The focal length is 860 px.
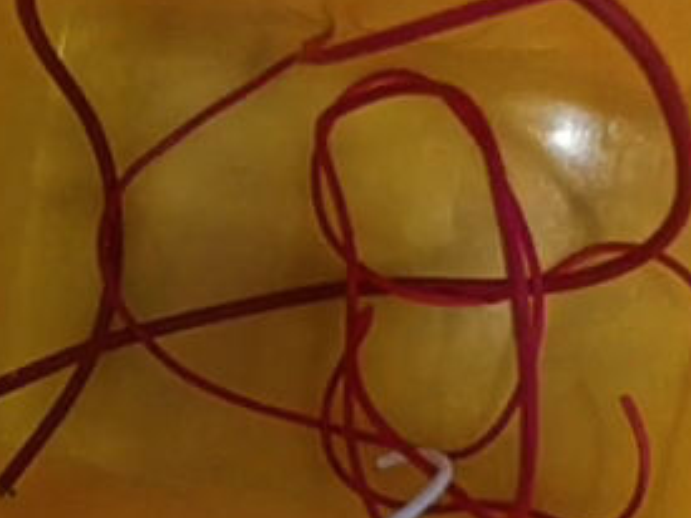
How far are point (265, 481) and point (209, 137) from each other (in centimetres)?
7.1

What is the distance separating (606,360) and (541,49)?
6.1cm

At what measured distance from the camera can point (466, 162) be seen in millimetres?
164

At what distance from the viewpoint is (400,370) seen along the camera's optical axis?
0.549ft

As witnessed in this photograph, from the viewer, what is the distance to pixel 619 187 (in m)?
0.161

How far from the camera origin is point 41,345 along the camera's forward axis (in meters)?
0.173

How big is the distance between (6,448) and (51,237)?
46mm

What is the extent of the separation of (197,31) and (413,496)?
0.103m

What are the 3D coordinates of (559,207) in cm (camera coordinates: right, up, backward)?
(4.1, 1.0, -16.3)

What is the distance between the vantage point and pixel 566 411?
16.5 centimetres

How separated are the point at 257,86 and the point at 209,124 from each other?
0.48 inches

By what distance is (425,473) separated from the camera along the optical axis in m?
0.167

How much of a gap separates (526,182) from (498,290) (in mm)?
21

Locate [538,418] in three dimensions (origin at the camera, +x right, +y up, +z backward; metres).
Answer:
(0.038, -0.031, -0.164)

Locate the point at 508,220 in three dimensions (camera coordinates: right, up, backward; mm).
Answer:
(31, 8, -163)

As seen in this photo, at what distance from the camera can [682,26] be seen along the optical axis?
109 millimetres

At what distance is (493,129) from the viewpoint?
162 millimetres

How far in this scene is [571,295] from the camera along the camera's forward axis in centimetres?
16.3
